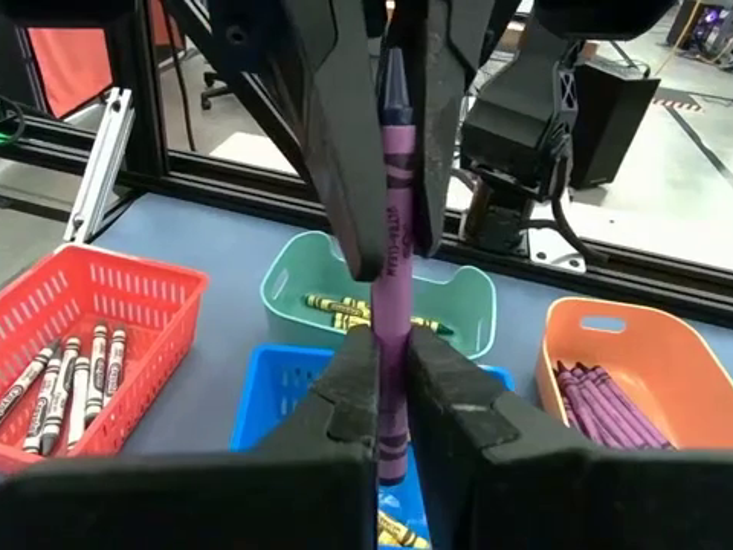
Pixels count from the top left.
Say which is nearer to the lens: the surface at x=284, y=174 or the surface at x=452, y=443.
[a] the surface at x=284, y=174
[b] the surface at x=452, y=443
[b] the surface at x=452, y=443
Say which is nearer to the lens: the surface at x=248, y=176 or the surface at x=645, y=315.
[a] the surface at x=248, y=176
[b] the surface at x=645, y=315
[b] the surface at x=645, y=315
Say which is nearer to the lens: the surface at x=545, y=46 or the surface at x=643, y=202.
[a] the surface at x=643, y=202
[b] the surface at x=545, y=46
[b] the surface at x=545, y=46
What distance is there between the surface at x=452, y=443 and the surface at x=284, y=174?
[a] 49.0 cm
[b] 28.1 cm
[c] 85.5 cm
[a] 49.0 cm
Camera-to-surface at x=306, y=48 range?
[a] 5.3 cm
[b] 8.9 cm
[b] 8.9 cm
